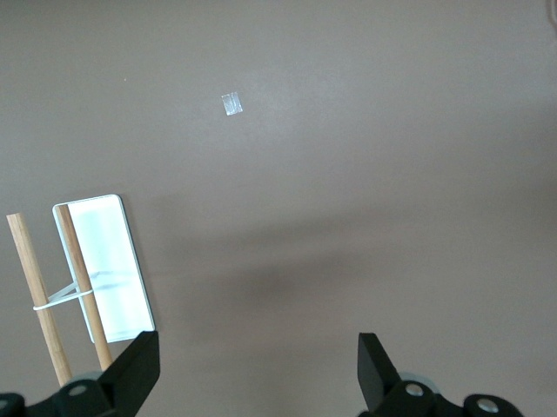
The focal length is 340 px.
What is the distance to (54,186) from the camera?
1.723 ft

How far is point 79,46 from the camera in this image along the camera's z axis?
19.47 inches

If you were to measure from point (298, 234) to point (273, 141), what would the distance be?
0.152 meters

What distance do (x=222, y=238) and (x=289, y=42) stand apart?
1.037 ft

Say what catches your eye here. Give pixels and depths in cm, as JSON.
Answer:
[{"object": "tray", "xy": [100, 266], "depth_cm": 54.1}]

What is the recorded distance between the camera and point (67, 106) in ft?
1.665

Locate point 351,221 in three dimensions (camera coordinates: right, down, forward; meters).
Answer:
(0.112, 0.014, 0.539)

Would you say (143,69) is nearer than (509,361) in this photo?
Yes

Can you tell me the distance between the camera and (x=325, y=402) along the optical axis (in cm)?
58.7

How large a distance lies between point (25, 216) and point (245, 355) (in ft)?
1.384

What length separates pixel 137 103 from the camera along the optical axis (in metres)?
0.508

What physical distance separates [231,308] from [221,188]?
0.655ft

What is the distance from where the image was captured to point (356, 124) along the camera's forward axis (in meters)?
0.516

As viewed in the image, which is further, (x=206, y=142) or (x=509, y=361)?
(x=509, y=361)

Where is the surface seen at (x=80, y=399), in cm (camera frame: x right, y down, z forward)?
(-6.0, 5.6, 9.9)

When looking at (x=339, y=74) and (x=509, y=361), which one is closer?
(x=339, y=74)

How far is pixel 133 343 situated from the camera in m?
0.136

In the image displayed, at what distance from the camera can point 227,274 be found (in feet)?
1.805
